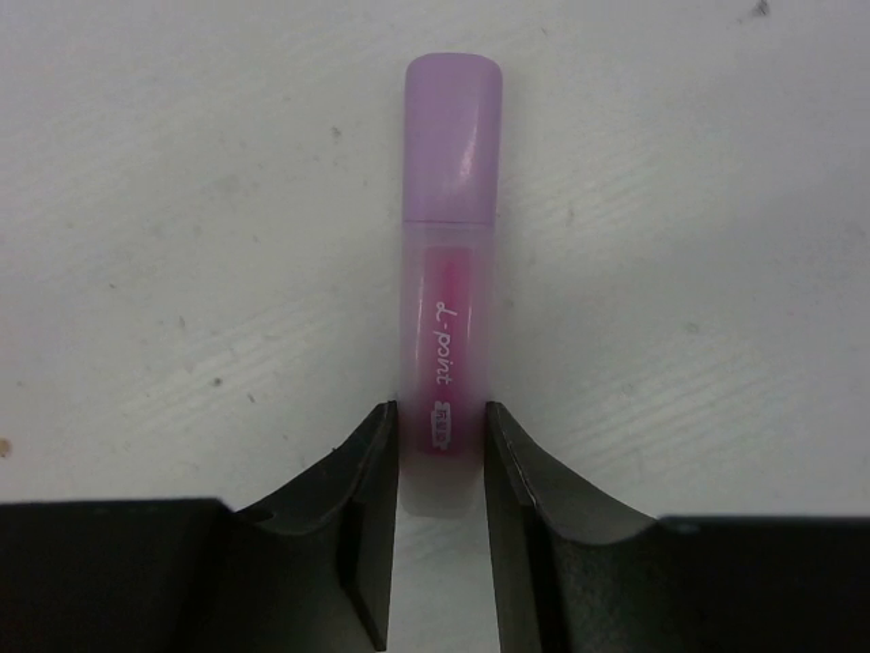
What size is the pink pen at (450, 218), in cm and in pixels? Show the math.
Actual size ≈ 12.2 cm
Edge pixels: (444, 515), (454, 55)
Apparent size = √((454 − 444)² + (515 − 55)²) = 460 px
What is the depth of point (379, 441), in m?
0.114
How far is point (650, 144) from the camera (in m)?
0.141
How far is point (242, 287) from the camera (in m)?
0.150
